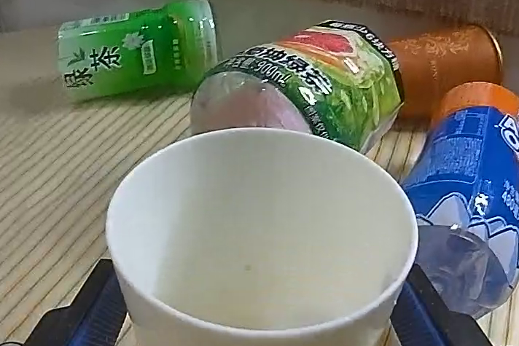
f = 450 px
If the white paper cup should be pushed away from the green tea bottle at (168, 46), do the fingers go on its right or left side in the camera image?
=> left
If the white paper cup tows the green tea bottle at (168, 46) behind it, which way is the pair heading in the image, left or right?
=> right
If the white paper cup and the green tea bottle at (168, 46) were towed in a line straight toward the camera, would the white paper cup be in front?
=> yes
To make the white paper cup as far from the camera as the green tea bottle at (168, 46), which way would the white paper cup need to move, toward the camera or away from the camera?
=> away from the camera
